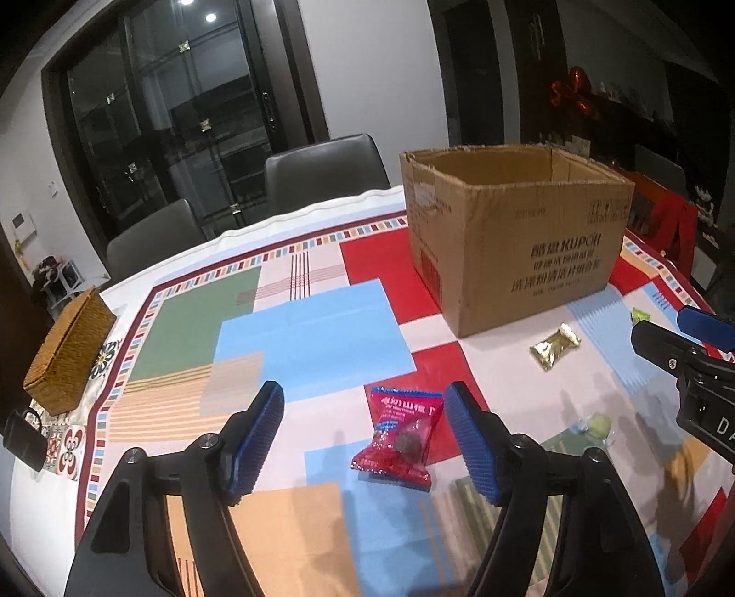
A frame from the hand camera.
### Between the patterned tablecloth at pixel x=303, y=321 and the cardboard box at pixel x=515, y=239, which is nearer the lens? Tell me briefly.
Should be the cardboard box.

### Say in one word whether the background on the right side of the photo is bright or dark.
Dark

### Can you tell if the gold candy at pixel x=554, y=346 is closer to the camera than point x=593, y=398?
Nope

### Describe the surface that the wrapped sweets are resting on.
They are resting on a table covered with a colourful patchwork-patterned cloth.

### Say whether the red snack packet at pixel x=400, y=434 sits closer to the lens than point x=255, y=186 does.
Yep

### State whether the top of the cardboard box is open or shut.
The top of the cardboard box is open.

